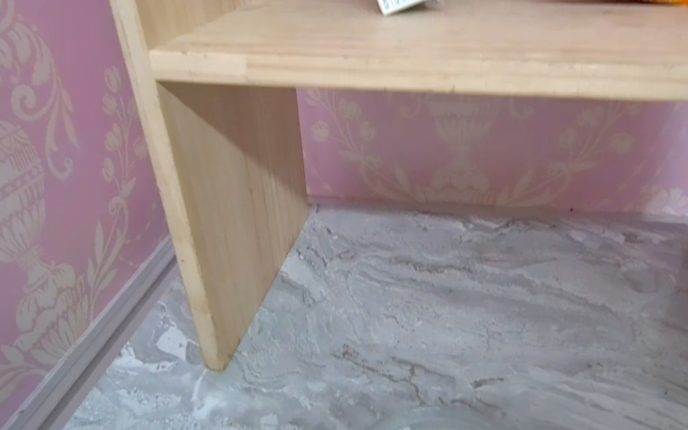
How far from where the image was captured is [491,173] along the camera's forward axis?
1.726 ft

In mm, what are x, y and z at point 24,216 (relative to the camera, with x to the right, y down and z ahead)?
(-246, 0, 400)

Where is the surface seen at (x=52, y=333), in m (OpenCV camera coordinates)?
(-0.245, 0.093, 0.439)

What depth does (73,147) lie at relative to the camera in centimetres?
44.3

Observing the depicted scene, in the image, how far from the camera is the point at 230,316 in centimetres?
36.5

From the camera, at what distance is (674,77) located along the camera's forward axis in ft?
0.627

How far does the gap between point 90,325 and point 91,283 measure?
0.037 meters

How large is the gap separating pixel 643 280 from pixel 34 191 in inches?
20.10

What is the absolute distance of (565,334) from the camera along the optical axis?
0.362m

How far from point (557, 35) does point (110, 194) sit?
1.404 feet

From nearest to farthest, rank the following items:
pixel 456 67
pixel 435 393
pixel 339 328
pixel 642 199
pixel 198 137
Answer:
pixel 456 67 → pixel 198 137 → pixel 435 393 → pixel 339 328 → pixel 642 199

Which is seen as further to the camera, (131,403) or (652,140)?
(652,140)

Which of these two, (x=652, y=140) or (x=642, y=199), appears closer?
(x=652, y=140)

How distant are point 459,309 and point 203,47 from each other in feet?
0.877

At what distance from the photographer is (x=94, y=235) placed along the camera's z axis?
0.477 meters

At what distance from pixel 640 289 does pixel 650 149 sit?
0.524 ft

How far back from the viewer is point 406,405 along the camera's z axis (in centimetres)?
32.6

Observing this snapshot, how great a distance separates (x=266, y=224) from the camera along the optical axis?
16.40 inches

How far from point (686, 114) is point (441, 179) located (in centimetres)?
25.3

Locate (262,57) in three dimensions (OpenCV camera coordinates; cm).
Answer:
(-3.8, -7.2, 23.4)

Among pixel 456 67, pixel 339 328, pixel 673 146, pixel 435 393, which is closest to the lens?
pixel 456 67

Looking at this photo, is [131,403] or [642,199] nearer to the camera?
[131,403]

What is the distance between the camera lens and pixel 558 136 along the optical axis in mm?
490
